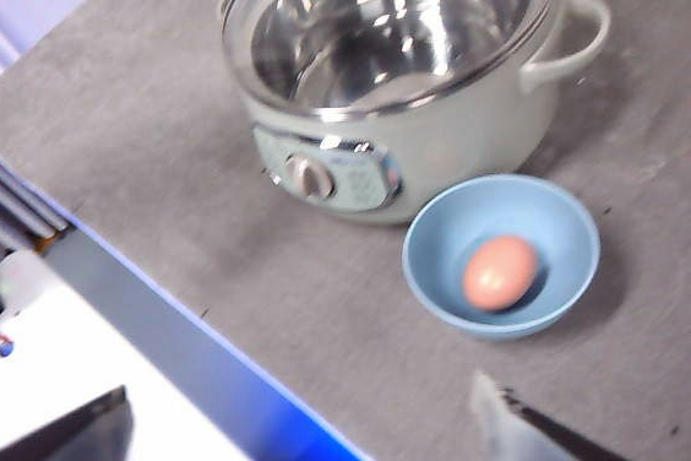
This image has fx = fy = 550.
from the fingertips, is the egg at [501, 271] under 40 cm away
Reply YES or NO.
YES
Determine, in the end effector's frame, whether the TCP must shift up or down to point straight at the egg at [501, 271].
down
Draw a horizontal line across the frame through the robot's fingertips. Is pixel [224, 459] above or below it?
below
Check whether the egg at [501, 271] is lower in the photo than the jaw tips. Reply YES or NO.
NO
